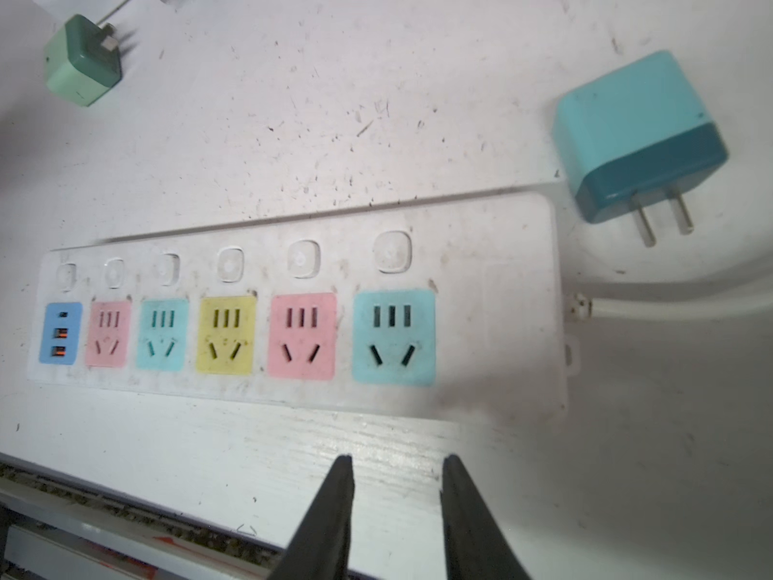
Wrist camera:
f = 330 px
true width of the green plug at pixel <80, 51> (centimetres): 6.4
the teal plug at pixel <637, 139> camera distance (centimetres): 11.4
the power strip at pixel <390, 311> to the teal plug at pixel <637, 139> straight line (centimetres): 10.5
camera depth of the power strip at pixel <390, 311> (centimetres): 12.9
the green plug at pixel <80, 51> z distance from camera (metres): 0.233
